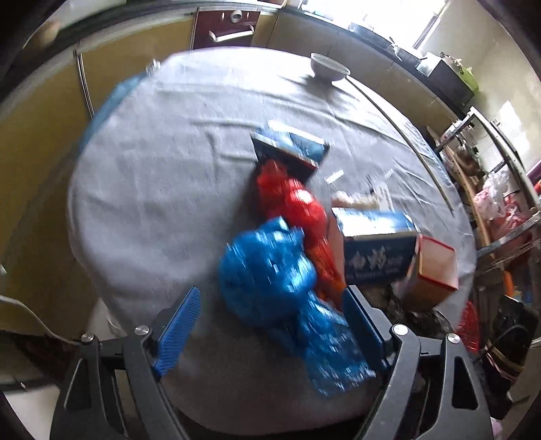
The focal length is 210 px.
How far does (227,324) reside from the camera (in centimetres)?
15.4

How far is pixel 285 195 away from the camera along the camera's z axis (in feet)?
0.551

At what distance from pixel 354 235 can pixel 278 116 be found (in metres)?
0.233

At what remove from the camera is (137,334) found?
0.067m

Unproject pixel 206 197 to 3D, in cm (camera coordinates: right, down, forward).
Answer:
(-6.4, -3.5, 19.9)

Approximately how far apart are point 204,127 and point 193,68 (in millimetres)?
235

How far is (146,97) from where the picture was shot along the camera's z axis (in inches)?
9.53

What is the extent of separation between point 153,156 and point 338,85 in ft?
1.729

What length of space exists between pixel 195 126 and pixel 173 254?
7.00 inches

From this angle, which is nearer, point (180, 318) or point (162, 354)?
point (162, 354)

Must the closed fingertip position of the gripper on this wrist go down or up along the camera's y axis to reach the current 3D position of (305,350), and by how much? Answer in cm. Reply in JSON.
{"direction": "down", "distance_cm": 4.6}

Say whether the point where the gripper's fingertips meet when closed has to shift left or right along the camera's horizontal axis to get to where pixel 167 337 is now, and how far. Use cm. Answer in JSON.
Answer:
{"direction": "left", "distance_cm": 4.3}

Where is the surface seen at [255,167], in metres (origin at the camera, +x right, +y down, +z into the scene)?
(-0.016, -0.076, 0.233)

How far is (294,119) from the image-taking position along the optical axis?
0.300 metres

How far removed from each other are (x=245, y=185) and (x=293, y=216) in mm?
80

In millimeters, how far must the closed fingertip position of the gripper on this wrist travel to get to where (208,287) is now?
62

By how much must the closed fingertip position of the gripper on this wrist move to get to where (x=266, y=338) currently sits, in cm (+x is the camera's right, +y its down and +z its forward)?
(-0.2, 5.4, 2.7)

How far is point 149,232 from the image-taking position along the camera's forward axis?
168mm

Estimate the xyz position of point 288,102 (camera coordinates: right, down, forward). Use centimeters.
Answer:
(3.5, -23.6, 32.4)

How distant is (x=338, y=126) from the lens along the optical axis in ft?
1.086

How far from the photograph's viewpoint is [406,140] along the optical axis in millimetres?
420

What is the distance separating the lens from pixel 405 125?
48.6cm

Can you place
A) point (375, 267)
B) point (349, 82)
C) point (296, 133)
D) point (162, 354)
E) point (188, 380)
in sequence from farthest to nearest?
point (349, 82) → point (296, 133) → point (375, 267) → point (188, 380) → point (162, 354)

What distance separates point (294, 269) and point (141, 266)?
129 millimetres

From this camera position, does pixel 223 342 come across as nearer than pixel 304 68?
Yes

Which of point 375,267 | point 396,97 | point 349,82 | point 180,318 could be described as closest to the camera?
point 180,318
